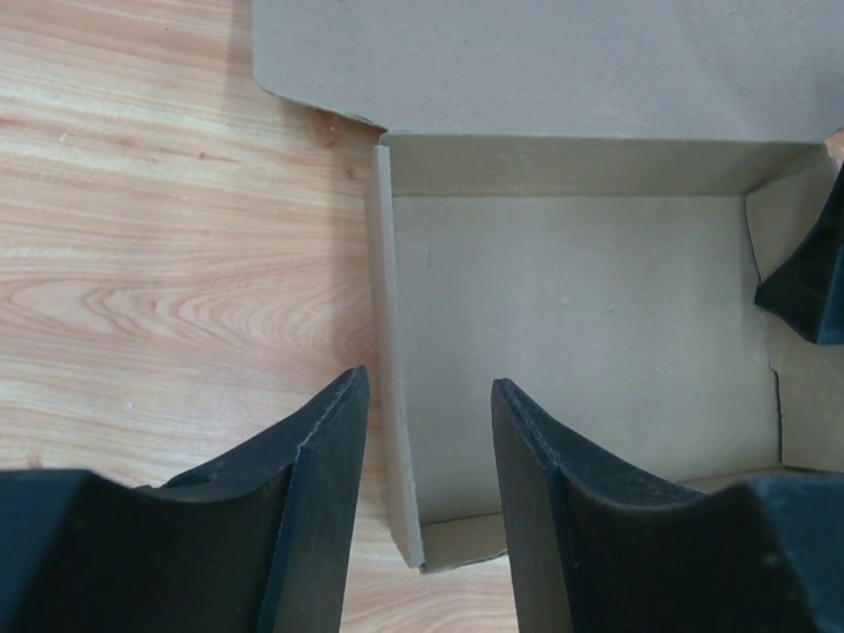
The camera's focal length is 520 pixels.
Q1. Work out how far the gripper fingertips are from the box at pixel (596, 170).
A1. 20.0 centimeters

Q2. How far is the lid at pixel (628, 69) from the end effector fingertips?
A2. 23.4 centimeters

